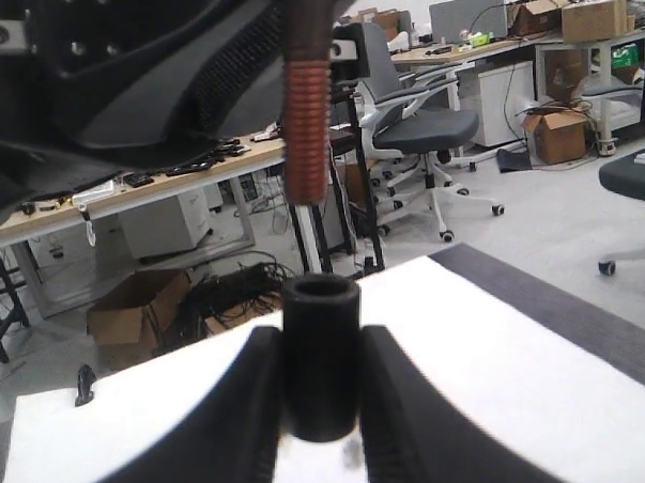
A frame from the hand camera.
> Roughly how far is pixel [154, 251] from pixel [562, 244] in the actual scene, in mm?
2065 millimeters
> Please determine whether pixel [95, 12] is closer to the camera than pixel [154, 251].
yep
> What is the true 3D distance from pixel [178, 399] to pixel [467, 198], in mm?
2336 millimeters
